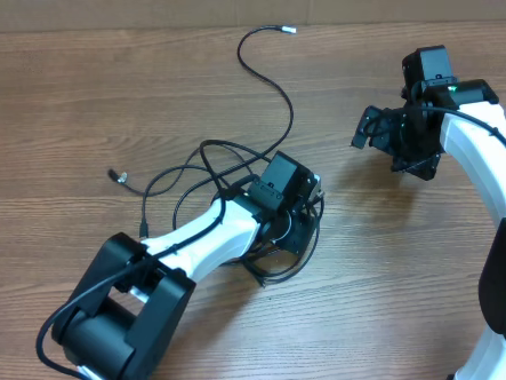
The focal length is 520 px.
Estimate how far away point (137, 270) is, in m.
0.501
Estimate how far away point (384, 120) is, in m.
0.798
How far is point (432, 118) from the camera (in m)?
0.636
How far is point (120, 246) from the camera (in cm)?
47.7
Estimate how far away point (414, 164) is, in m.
0.798
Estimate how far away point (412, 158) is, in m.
0.799
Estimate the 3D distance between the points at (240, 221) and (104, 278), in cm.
18.7
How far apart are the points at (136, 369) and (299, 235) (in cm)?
40.6
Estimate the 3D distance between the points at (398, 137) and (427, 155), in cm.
7.0
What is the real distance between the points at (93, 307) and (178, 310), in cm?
7.8
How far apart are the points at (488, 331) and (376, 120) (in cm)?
36.9
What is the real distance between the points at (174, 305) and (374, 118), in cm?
49.3
